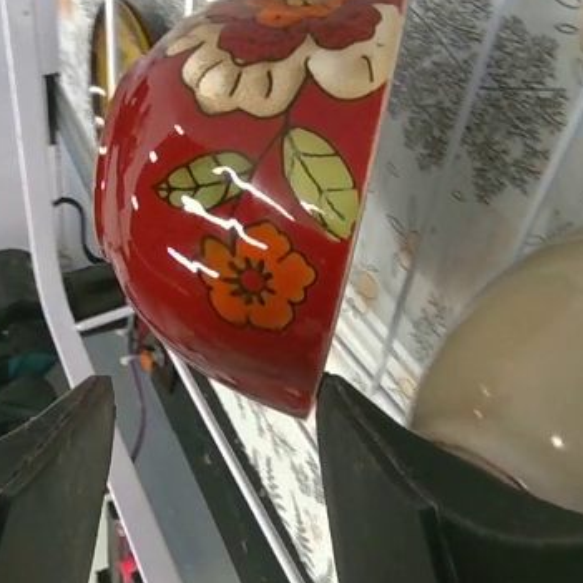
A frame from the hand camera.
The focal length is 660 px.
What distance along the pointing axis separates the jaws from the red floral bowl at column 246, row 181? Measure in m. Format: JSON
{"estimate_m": 0.013}
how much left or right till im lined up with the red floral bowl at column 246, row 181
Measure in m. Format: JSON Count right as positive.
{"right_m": 0.006}
